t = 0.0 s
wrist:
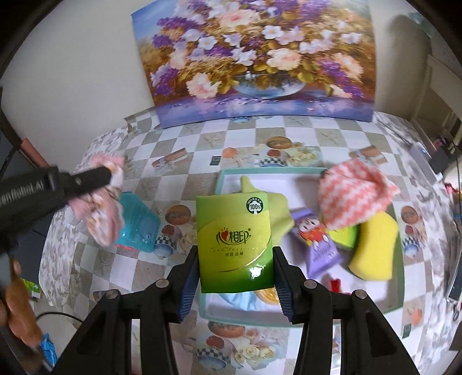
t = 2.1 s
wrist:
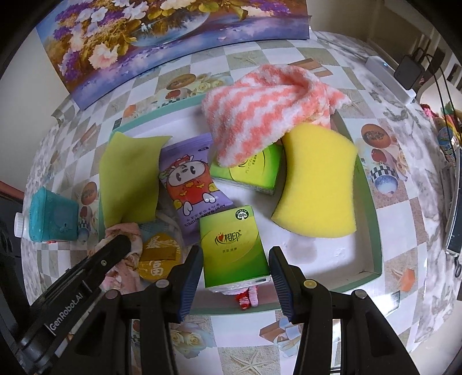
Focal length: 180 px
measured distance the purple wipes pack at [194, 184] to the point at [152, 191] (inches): 1.6
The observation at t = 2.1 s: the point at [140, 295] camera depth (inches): 2.7
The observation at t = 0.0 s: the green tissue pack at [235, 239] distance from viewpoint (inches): 4.0
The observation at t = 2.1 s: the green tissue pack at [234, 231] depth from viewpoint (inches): 5.3
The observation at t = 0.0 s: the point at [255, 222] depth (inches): 4.1
